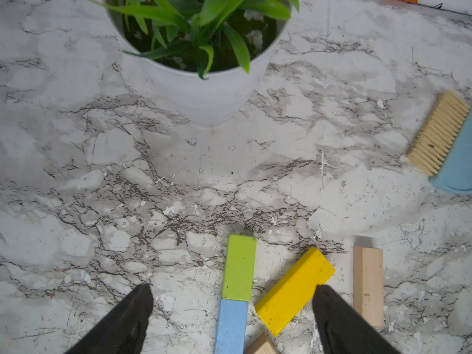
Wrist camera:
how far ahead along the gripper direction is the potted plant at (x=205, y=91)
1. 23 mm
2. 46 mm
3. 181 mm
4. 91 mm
4.
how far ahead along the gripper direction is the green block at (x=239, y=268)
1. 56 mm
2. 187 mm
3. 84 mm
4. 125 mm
3.
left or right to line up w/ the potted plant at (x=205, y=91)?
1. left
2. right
1.
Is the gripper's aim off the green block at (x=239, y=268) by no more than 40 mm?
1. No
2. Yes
1.
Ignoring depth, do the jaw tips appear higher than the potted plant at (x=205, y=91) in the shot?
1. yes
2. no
2.
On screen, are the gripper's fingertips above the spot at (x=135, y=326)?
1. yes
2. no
1.
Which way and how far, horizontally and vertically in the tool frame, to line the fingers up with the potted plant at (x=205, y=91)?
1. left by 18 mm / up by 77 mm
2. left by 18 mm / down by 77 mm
1.
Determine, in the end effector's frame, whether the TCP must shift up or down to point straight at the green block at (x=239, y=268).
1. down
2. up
1.
